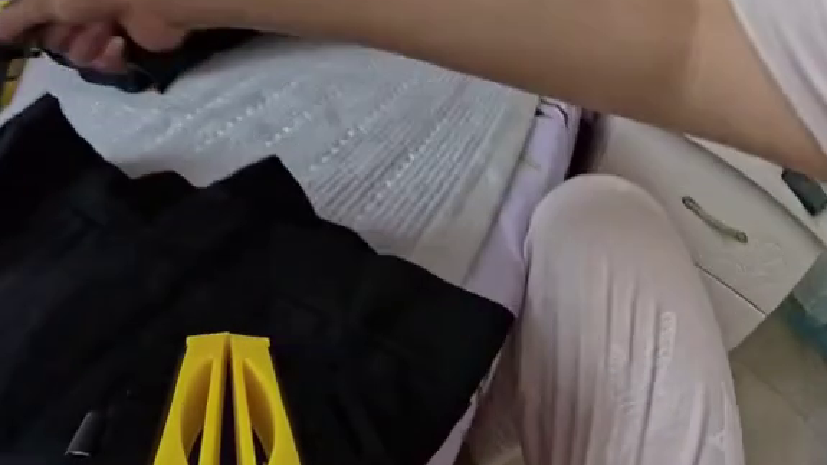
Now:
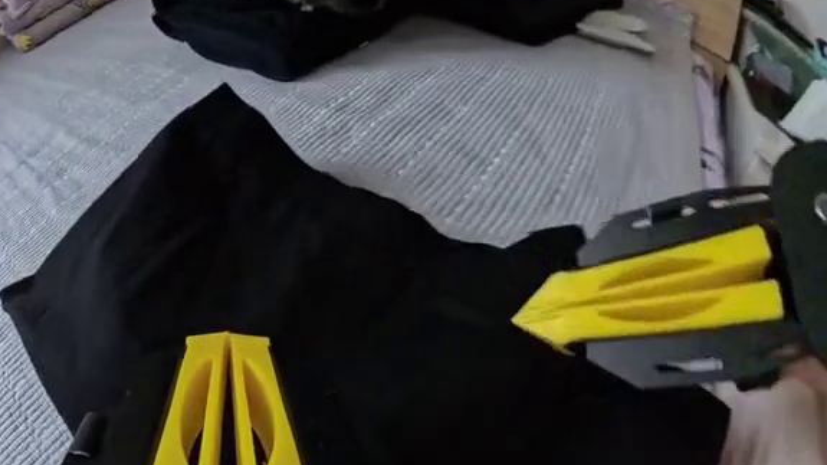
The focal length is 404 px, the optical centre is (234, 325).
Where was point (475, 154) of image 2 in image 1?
[271, 130]
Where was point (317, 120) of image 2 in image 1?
[144, 123]
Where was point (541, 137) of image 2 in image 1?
[345, 109]
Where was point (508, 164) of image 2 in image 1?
[300, 134]
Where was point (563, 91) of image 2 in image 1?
[388, 73]
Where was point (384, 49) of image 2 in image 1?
[230, 60]
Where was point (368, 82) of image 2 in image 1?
[203, 87]
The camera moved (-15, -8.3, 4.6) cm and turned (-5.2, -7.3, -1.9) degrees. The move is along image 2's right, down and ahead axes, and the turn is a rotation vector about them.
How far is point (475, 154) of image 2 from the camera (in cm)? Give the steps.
In image 1: (271, 130)
Lens distortion: too large to triangulate
Estimated depth: about 36.4 cm
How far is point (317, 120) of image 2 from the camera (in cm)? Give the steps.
In image 1: (144, 123)
Lens distortion: too large to triangulate
Estimated depth: about 46.1 cm
